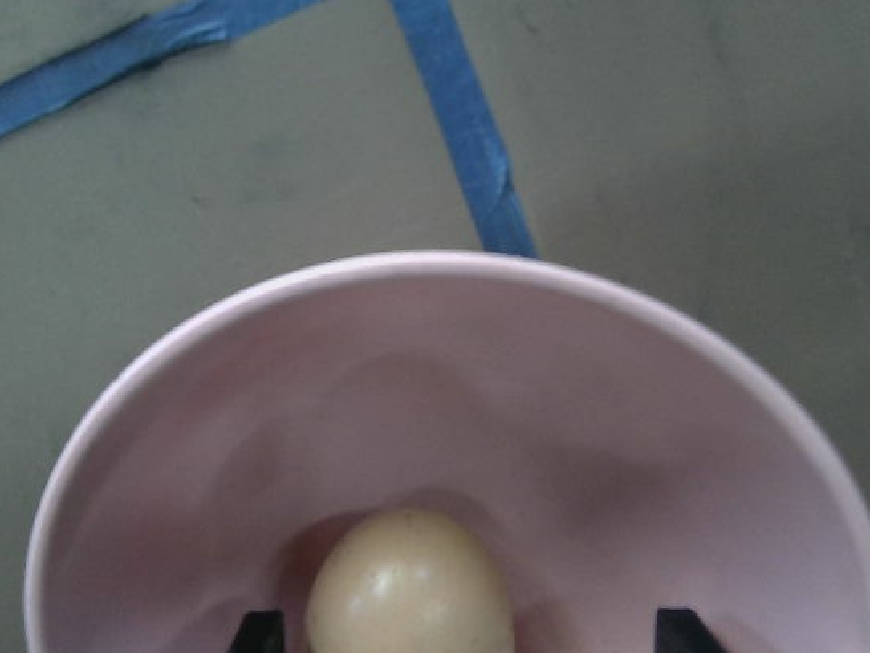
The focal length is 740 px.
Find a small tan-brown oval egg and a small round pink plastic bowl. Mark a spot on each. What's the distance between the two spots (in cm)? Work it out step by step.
Small tan-brown oval egg: at (411, 637), depth ≈ 13.3 cm
Small round pink plastic bowl: at (620, 435), depth ≈ 14.3 cm
Offset across the image ≈ 5.4 cm
Depth offset = 14.3 - 13.3 = 1.0 cm
Total distance = √(offset across the image² + depth offset²) = √(5.4² + 1.0²) = 5.5 cm
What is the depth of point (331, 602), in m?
0.141
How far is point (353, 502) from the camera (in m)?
0.165
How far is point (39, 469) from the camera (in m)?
0.177
